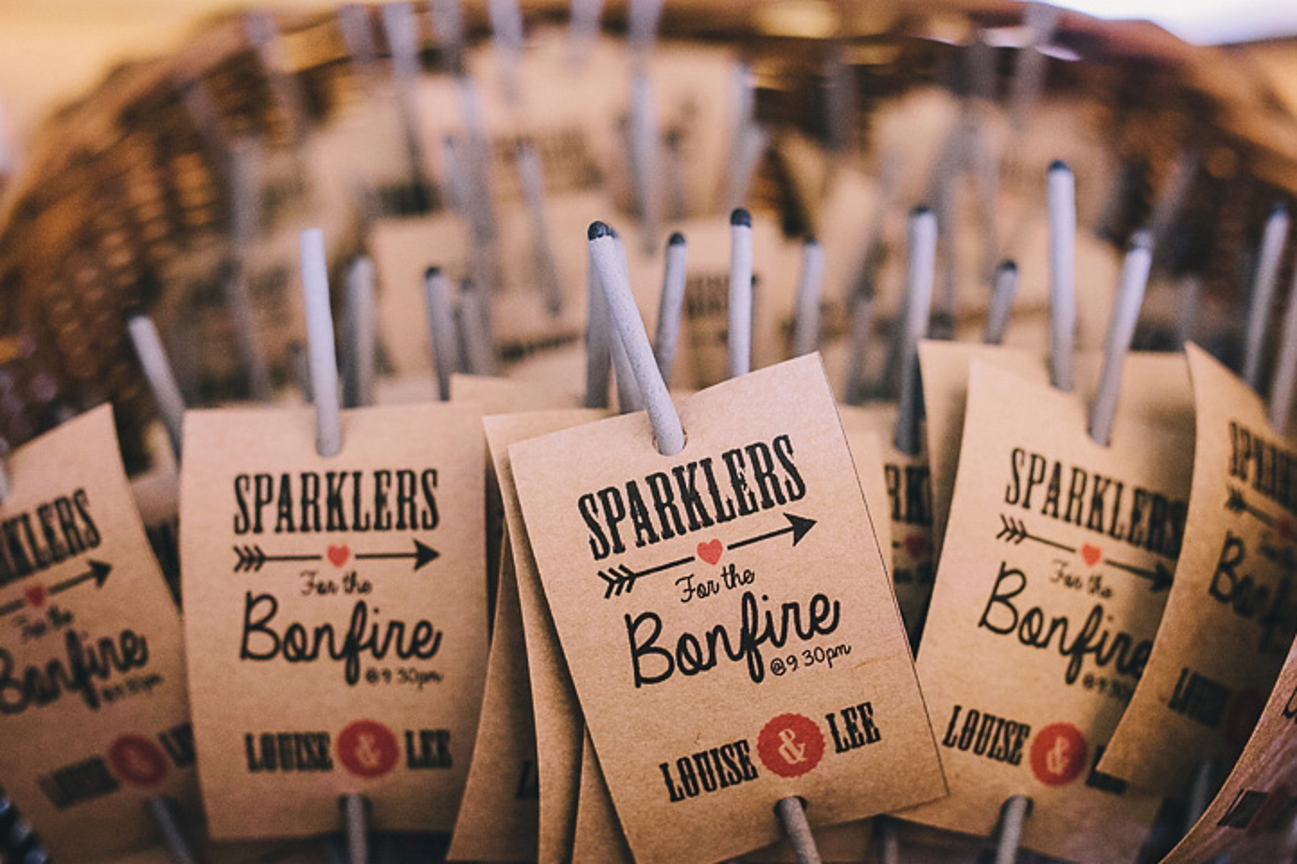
1. Give me the depth of the kraft paper tag at column 726, row 618.
A: 28.9 centimetres B: 4.0 centimetres C: 14.9 centimetres D: 7.7 centimetres
A: 28.9 centimetres
2. Based on this photo, what's the distance between the spot at column 248, row 660 and the kraft paper tag at column 726, row 618?
A: 14.6 centimetres B: 9.6 centimetres C: 4.2 centimetres D: 6.3 centimetres
B: 9.6 centimetres
3. The spot at column 309, row 758 is less than 13 centimetres from camera, true?
A: Yes B: No
B: No
4. Does the spot at column 248, row 660 sit beyond the 50 centimetres mark from the camera?
A: No B: Yes
A: No
